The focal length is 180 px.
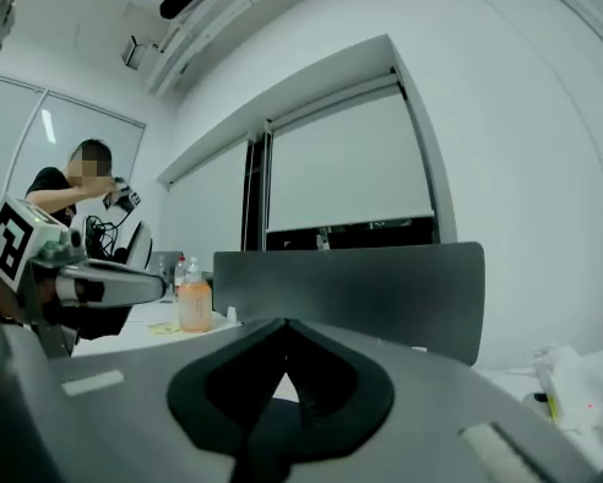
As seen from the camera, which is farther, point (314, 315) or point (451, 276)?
point (314, 315)

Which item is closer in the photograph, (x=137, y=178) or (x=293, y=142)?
(x=293, y=142)

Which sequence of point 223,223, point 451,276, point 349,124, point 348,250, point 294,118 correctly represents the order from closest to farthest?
point 451,276, point 348,250, point 349,124, point 294,118, point 223,223

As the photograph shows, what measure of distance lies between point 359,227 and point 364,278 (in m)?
0.325

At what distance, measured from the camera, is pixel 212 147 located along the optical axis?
1.128 m

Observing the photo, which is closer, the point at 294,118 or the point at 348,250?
the point at 348,250

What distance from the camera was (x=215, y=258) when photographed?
0.673 m

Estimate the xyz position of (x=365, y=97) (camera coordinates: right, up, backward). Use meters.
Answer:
(0.294, 0.626, -0.661)

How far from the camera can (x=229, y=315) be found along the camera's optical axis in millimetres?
593

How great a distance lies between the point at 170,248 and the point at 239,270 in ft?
4.053

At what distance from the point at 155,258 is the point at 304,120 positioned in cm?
137.5

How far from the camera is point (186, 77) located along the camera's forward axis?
159.4 centimetres

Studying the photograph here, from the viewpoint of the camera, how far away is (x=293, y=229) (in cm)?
80.4

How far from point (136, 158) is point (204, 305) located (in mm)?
1891

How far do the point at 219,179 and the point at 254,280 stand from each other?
2.758 feet

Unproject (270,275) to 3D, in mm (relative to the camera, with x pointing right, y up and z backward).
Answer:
(-87, -96, -513)

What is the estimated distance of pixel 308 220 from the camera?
77.3cm

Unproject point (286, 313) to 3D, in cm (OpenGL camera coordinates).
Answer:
(-3.9, -19.1, -47.6)

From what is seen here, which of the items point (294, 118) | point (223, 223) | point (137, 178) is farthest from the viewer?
point (137, 178)

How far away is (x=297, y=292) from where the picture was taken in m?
0.462

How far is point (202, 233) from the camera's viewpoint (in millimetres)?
1125

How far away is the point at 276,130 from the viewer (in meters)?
0.924

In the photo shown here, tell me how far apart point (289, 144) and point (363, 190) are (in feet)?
1.537
